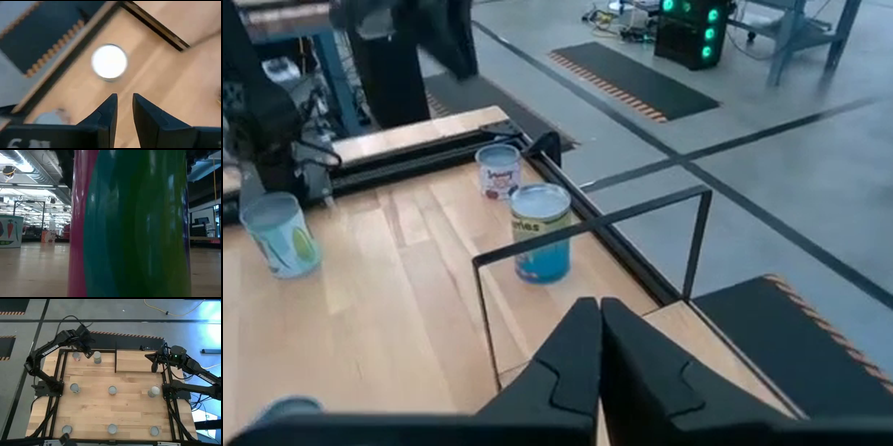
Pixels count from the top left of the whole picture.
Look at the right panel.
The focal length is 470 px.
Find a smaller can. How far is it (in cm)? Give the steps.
Pixel: (499, 173)
Opposite edges: (499, 143), (499, 197)
Size in pixels = 197 - 143 = 54 px
Physical size ≈ 8.2 cm
Depth = focal length · physical size / size in pixels = 470 · 8.2 / 54 = 71.4 cm
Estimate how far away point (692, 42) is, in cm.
342.1
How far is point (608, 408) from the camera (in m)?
0.091
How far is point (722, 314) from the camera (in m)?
1.587
